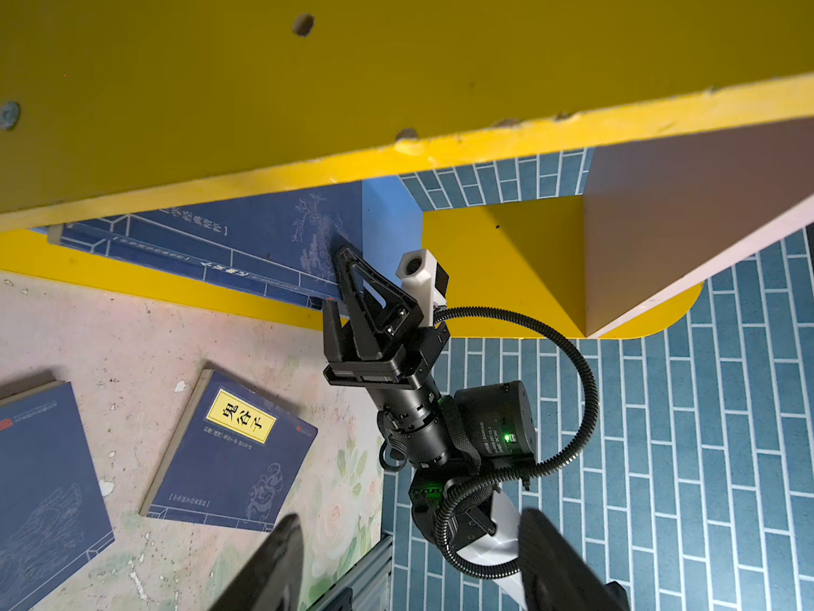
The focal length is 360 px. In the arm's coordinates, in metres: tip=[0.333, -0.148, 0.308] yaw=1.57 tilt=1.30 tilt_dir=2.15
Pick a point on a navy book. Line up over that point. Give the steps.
Navy book: pixel (6, 521)
Going straight down, the gripper lands: left of the image
Error right in the image ≈ 0.057 m
Error up in the image ≈ -0.056 m
Image right, in the arm's axes = (cos(yaw), sin(yaw)) = (cos(1.57), sin(1.57)) = (0.001, 1.000)
Image up, in the arm's axes = (-sin(yaw), cos(yaw)) = (-1.000, 0.001)
Move = error right * image right + error up * image up = 0.057 * (0.001, 1.000) + (-0.056) * (-1.000, 0.001) = (0.056, 0.057) m
Target = tip + move = (0.333, -0.148) + (0.056, 0.057) = (0.389, -0.091) m
Distance to move = sqrt(0.056^2 + 0.057^2) = 0.080 m
Already lined up (within 0.02 m)? 0.080 >= 0.02, so no
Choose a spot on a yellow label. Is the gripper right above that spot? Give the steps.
Yellow label: pixel (230, 413)
Going straight down, the gripper lands: left of the image
Error right in the image ≈ 0.232 m
Error up in the image ≈ -0.019 m
Image right, in the arm's axes = (cos(yaw), sin(yaw)) = (cos(1.57), sin(1.57)) = (0.001, 1.000)
Image up, in the arm's axes = (-sin(yaw), cos(yaw)) = (-1.000, 0.001)
Move = error right * image right + error up * image up = 0.232 * (0.001, 1.000) + (-0.019) * (-1.000, 0.001) = (0.019, 0.232) m
Target = tip + move = (0.333, -0.148) + (0.019, 0.232) = (0.352, 0.084) m
Distance to move = sqrt(0.019^2 + 0.232^2) = 0.233 m
Lined up (within 0.02 m)? 0.233 >= 0.02, so no
